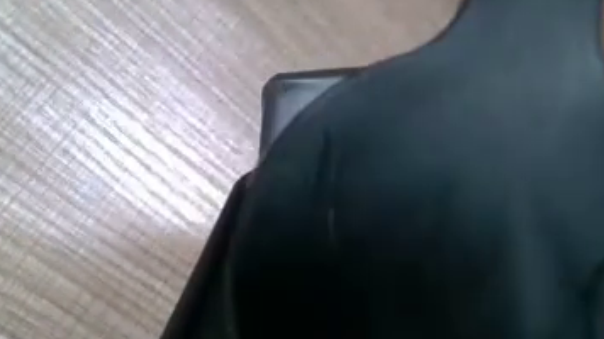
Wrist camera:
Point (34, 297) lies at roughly 15.3 centimetres from the camera.
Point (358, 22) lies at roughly 21.6 centimetres from the camera.
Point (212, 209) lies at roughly 17.9 centimetres from the camera.
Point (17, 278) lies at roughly 15.1 centimetres from the camera.
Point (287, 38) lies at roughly 20.1 centimetres from the camera.
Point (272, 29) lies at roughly 19.9 centimetres from the camera.
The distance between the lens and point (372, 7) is 22.0 centimetres.
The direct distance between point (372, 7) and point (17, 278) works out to 15.8 centimetres.
